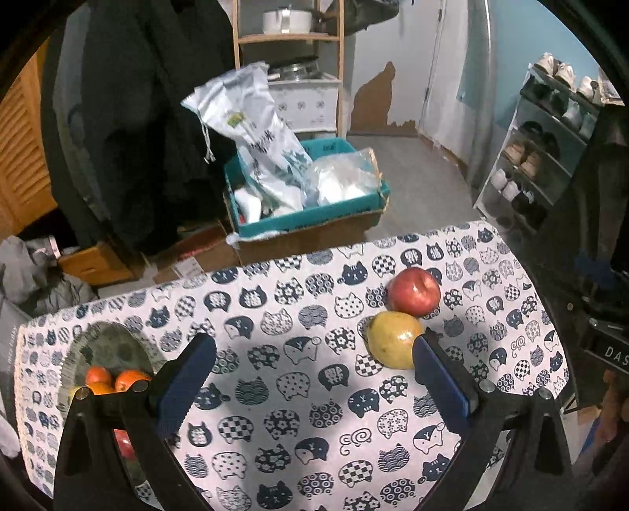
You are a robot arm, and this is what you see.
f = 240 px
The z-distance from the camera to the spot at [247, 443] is 21.0 cm.
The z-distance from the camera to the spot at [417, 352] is 10.2 cm.
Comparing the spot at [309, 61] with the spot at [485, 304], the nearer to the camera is the spot at [485, 304].
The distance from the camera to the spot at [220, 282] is 32.9 cm.
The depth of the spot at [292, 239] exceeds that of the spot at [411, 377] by 23.5 cm.
